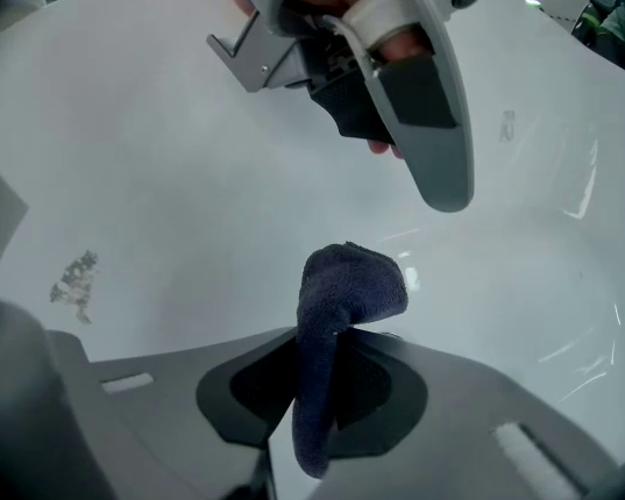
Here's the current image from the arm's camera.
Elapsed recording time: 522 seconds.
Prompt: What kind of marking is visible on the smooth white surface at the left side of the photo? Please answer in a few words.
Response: A patchy, greyish-brown smudge

Prompt: The point at (373,145) and the point at (324,335): which is further from the camera?
Response: point at (373,145)

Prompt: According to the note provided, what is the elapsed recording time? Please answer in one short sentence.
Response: The elapsed recording time is 522 seconds.

Prompt: Along the viewing direction, how far away is the dark blue cloth seen at (346,284) (inches)?
Response: 3.4

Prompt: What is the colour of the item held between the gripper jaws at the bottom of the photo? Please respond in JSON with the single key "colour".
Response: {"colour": "dark blue"}

Prompt: For this image, determine the depth of the point at (370,390). Answer in inches.
Response: 2.6

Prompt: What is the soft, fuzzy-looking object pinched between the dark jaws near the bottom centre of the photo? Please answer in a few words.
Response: A piece of cloth

